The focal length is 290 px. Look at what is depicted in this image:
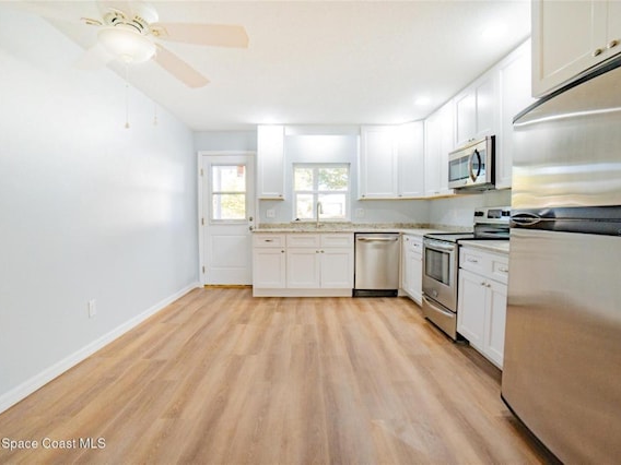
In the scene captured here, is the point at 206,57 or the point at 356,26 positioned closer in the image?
the point at 356,26

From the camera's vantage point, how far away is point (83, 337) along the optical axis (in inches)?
87.9

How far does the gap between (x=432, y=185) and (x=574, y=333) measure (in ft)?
9.00

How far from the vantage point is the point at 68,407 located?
167cm

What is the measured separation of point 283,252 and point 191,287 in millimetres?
1614

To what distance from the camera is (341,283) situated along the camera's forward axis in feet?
13.1

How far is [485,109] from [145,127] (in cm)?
341

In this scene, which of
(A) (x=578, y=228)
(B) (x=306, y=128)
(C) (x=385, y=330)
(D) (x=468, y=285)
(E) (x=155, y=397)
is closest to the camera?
(A) (x=578, y=228)

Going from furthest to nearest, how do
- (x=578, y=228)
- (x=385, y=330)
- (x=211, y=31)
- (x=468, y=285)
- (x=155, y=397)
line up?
(x=385, y=330) > (x=468, y=285) > (x=155, y=397) > (x=211, y=31) > (x=578, y=228)

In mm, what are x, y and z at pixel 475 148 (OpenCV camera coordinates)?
(1516, -771, 2680)

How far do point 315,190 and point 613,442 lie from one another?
4022 millimetres

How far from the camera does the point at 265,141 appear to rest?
165 inches

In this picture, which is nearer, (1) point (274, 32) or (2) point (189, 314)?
(1) point (274, 32)

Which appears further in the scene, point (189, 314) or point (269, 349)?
point (189, 314)

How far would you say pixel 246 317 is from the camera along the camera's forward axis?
3221mm

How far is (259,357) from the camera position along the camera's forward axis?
7.50 ft

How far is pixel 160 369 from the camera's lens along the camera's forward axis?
2.09m

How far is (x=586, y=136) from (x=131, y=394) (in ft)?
8.75

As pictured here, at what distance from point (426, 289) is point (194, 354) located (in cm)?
234

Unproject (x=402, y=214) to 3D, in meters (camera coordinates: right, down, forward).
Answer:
(1.45, -0.28, 4.56)

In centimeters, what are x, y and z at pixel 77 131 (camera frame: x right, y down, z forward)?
(-176, -76, 216)

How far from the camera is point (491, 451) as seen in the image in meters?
1.38

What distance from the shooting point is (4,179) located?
5.41 ft
